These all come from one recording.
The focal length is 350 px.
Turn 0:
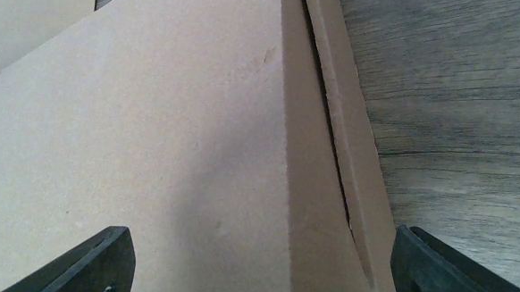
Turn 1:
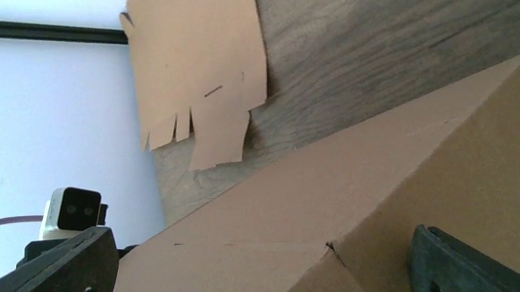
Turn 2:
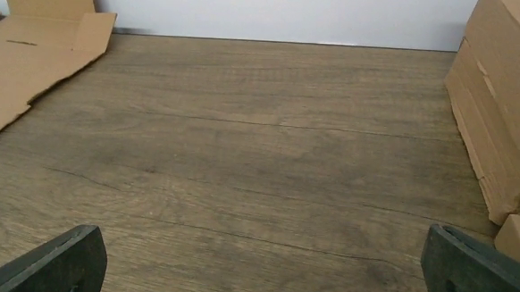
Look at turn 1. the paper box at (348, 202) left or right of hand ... right
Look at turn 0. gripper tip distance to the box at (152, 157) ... 6.4 centimetres
